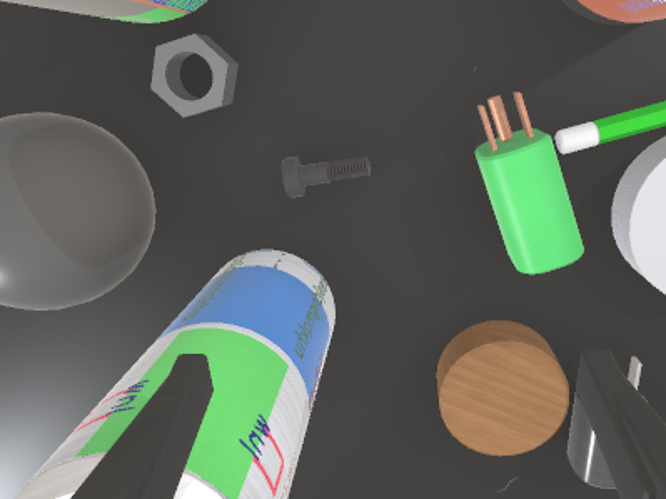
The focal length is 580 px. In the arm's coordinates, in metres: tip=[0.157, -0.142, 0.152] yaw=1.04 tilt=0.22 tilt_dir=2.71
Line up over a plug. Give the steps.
Plug: at (528, 192)
Where the gripper would land: (399, 213)
Error right in the image ~ 0.042 m
Error up in the image ~ 0.015 m
Image right, in the arm's axes = (cos(yaw), sin(yaw)) = (cos(1.04), sin(1.04)) = (0.506, 0.862)
Image up, in the arm's axes = (-sin(yaw), cos(yaw)) = (-0.862, 0.506)
Move = error right * image right + error up * image up = 0.042 * (0.506, 0.862) + 0.015 * (-0.862, 0.506) = (0.008, 0.044) m
New position = tip + move = (0.157, -0.142) + (0.008, 0.044) = (0.165, -0.098) m
Length of the move = sqrt(0.008**2 + 0.044**2) = 0.045 m
Already lined up (within 0.02 m)? 0.045 >= 0.02, so no
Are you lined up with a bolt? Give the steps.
Bolt: at (319, 172)
Where the gripper would land: (399, 213)
Error right in the image ~ -0.029 m
Error up in the image ~ 0.019 m
Image right, in the arm's axes = (cos(yaw), sin(yaw)) = (cos(1.04), sin(1.04)) = (0.506, 0.862)
Image up, in the arm's axes = (-sin(yaw), cos(yaw)) = (-0.862, 0.506)
Move = error right * image right + error up * image up = -0.029 * (0.506, 0.862) + 0.019 * (-0.862, 0.506) = (-0.031, -0.015) m
New position = tip + move = (0.157, -0.142) + (-0.031, -0.015) = (0.126, -0.157) m
Length of the move = sqrt((-0.031)**2 + (-0.015)**2) = 0.034 m
Lined up (within 0.02 m)? 0.034 >= 0.02, so no
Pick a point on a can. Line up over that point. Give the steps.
Can: at (247, 413)
Where the gripper would land: (399, 213)
Error right in the image ~ -0.035 m
Error up in the image ~ -0.022 m
Image right, in the arm's axes = (cos(yaw), sin(yaw)) = (cos(1.04), sin(1.04)) = (0.506, 0.862)
Image up, in the arm's axes = (-sin(yaw), cos(yaw)) = (-0.862, 0.506)
Move = error right * image right + error up * image up = -0.035 * (0.506, 0.862) + (-0.022) * (-0.862, 0.506) = (0.001, -0.041) m
New position = tip + move = (0.157, -0.142) + (0.001, -0.041) = (0.158, -0.183) m
Length of the move = sqrt(0.001**2 + (-0.041)**2) = 0.041 m
Already lined up (within 0.02 m)? 0.041 >= 0.02, so no
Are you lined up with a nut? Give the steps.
Nut: at (174, 85)
Where the gripper would land: (399, 213)
Error right in the image ~ -0.082 m
Error up in the image ~ 0.051 m
Image right, in the arm's axes = (cos(yaw), sin(yaw)) = (cos(1.04), sin(1.04)) = (0.506, 0.862)
Image up, in the arm's axes = (-sin(yaw), cos(yaw)) = (-0.862, 0.506)
Move = error right * image right + error up * image up = -0.082 * (0.506, 0.862) + 0.051 * (-0.862, 0.506) = (-0.085, -0.045) m
New position = tip + move = (0.157, -0.142) + (-0.085, -0.045) = (0.072, -0.187) m
Length of the move = sqrt((-0.085)**2 + (-0.045)**2) = 0.096 m
Lined up (within 0.02 m)? 0.096 >= 0.02, so no
